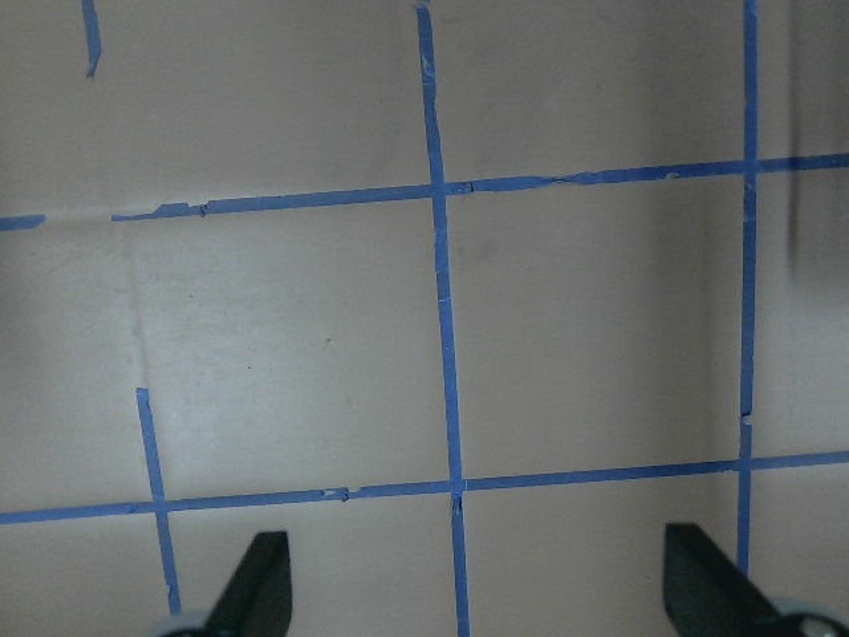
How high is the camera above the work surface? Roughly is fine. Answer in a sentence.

It's 0.48 m up.

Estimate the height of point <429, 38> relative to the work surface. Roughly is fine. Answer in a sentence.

It's 0.00 m up.

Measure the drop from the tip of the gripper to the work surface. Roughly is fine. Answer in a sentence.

The drop is 0.33 m.

